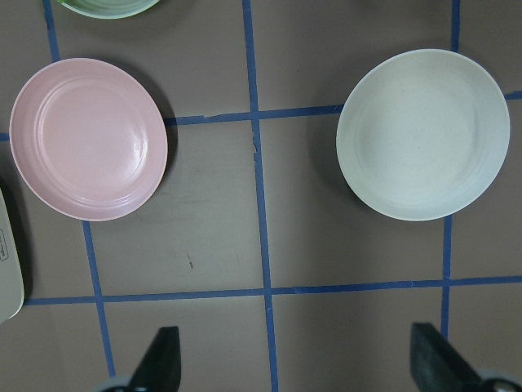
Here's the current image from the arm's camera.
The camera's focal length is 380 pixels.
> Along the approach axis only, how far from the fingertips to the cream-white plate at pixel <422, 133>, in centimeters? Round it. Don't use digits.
thirty-one centimetres
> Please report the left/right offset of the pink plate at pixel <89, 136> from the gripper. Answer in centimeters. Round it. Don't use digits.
left twenty-four centimetres
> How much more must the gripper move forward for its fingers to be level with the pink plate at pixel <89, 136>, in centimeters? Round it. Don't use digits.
thirty-three centimetres
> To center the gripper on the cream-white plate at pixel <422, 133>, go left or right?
right
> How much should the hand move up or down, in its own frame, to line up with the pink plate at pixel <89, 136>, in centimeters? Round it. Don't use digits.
up ten centimetres
